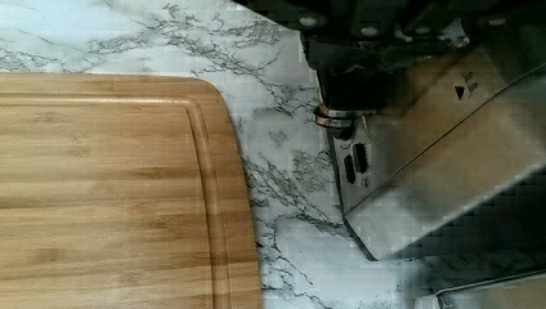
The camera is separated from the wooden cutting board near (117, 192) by 226 mm.
